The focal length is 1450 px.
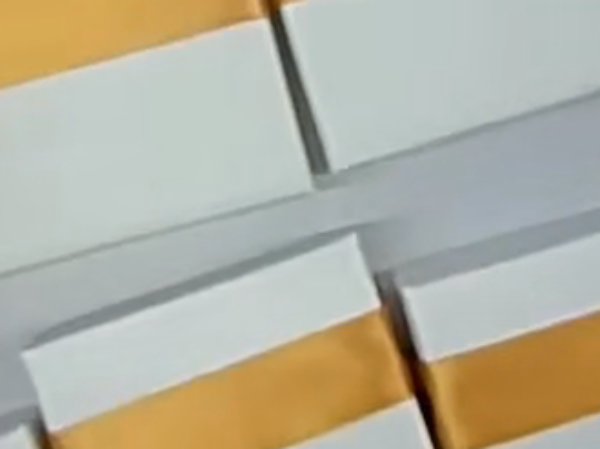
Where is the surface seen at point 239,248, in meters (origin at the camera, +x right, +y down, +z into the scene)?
(-0.013, 0.005, 0.312)

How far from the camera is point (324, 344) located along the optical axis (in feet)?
0.954

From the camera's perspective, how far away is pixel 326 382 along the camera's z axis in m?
0.293

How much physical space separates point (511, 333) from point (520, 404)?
0.050 ft

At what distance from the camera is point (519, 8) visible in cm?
28.6

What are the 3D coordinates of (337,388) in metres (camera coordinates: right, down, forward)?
(0.008, 0.033, 0.293)

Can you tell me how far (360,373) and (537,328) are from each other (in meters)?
0.037

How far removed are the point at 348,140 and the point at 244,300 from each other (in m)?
0.038

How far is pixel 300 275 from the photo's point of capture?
11.31 inches

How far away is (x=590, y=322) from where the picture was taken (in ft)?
0.963

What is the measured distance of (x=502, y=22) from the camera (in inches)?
11.26

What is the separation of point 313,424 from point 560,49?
9.0 cm

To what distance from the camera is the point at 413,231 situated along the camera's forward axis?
1.018 feet

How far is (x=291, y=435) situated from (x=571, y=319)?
6.1 cm

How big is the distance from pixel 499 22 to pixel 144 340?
94 mm

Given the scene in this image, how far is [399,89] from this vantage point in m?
0.285

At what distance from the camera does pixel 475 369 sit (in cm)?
29.1

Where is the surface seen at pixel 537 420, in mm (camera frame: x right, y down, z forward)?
(48, 40, 294)
